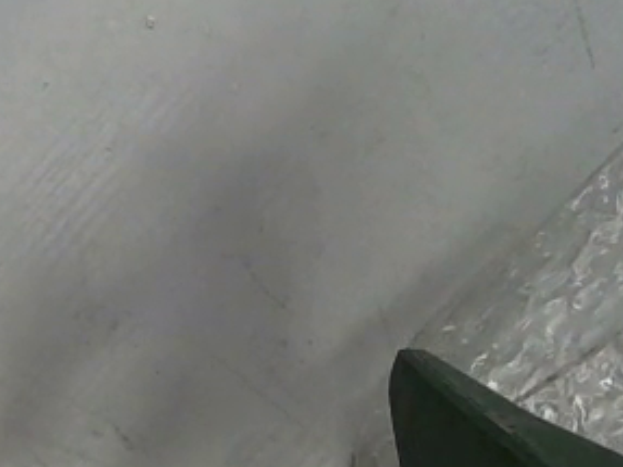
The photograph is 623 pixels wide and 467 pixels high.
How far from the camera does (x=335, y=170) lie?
0.205 metres

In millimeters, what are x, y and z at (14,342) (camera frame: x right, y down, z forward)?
(-70, 26, 194)

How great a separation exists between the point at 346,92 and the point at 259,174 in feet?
0.092

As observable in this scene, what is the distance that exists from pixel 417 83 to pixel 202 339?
79mm

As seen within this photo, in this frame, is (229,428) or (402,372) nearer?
(402,372)

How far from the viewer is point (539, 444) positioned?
10.2 centimetres

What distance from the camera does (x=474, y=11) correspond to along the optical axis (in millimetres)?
209

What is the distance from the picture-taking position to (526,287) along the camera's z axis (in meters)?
0.212

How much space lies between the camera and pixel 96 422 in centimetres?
19.8

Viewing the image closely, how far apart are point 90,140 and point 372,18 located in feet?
0.236

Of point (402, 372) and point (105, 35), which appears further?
point (105, 35)

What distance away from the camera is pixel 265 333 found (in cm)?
20.4

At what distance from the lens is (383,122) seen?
0.207 meters

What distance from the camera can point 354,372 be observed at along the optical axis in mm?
207

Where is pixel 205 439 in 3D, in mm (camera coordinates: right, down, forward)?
(-26, 49, 202)

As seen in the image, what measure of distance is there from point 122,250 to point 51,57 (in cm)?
4.8

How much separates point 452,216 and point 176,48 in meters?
0.076

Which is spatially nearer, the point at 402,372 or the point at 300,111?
the point at 402,372

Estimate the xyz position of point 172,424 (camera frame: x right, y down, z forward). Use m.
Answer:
(-0.033, 0.046, 0.201)

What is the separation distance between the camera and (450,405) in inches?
4.72

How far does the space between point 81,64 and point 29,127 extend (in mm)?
19
